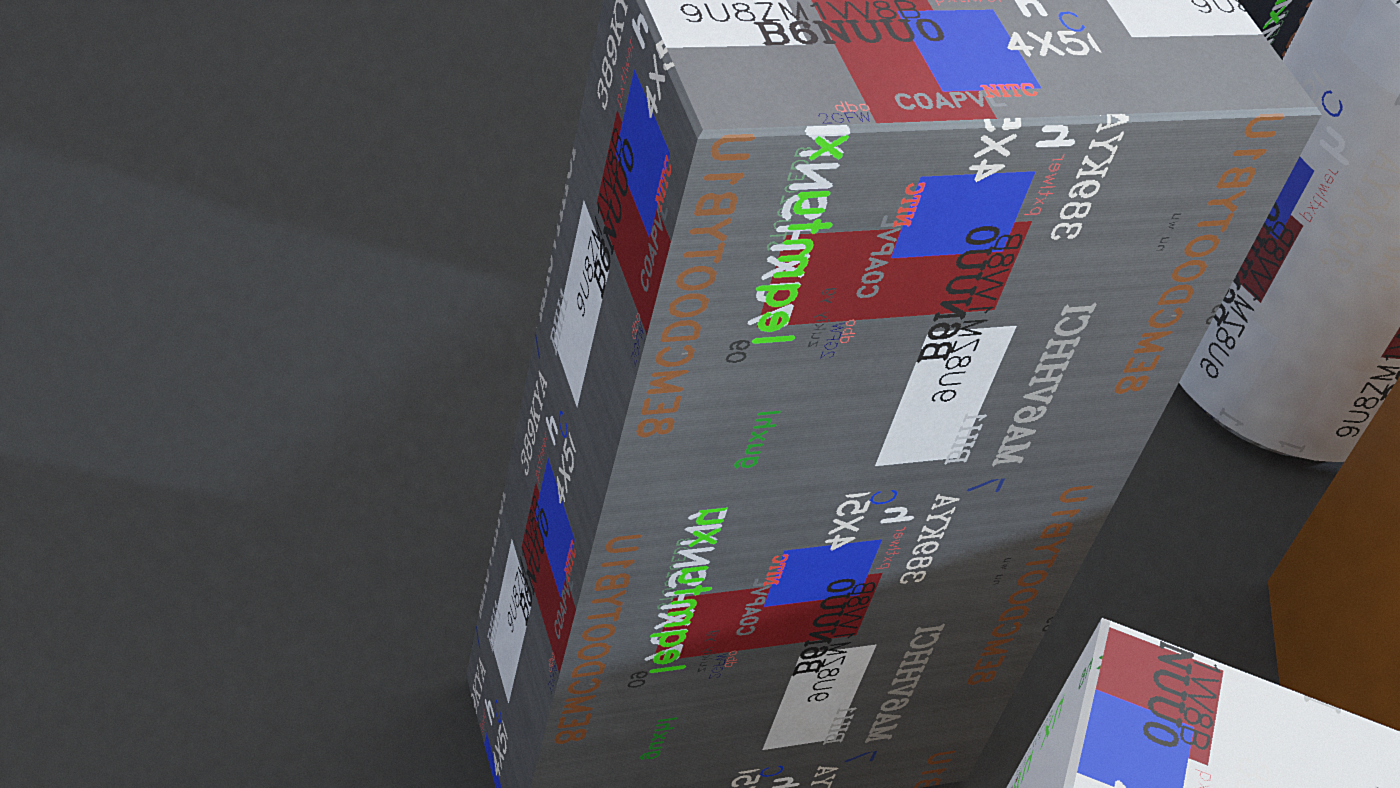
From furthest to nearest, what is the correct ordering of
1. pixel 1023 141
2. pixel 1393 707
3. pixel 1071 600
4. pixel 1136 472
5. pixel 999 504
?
pixel 1136 472
pixel 1071 600
pixel 1393 707
pixel 999 504
pixel 1023 141

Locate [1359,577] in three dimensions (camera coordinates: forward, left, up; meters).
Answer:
(0.408, -0.132, -0.037)

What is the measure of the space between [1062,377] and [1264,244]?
162mm

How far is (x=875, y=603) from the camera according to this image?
34.4 cm

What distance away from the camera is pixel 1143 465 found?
0.48 meters

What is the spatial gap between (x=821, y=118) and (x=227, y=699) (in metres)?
0.19

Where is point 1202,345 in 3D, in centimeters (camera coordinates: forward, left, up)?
(48.0, -11.9, 1.1)

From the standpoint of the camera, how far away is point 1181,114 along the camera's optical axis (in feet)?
0.90

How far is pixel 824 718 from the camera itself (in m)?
0.37

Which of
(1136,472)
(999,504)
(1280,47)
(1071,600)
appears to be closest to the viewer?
(999,504)

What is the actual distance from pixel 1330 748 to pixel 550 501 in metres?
0.15

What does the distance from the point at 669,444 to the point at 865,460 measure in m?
0.04

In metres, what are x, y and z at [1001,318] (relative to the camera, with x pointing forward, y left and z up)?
(0.296, -0.044, 0.011)

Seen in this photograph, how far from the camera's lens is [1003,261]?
0.29 meters

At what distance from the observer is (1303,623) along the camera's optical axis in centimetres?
43.1

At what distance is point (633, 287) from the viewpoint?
0.28m

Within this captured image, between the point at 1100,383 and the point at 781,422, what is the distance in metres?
0.05

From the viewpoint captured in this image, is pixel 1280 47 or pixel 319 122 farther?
pixel 1280 47

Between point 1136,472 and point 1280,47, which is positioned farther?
point 1280,47

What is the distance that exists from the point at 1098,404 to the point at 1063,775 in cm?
12.7

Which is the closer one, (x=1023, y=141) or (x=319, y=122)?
(x=1023, y=141)

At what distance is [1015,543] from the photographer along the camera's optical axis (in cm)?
34.3

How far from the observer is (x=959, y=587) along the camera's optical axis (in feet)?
1.14
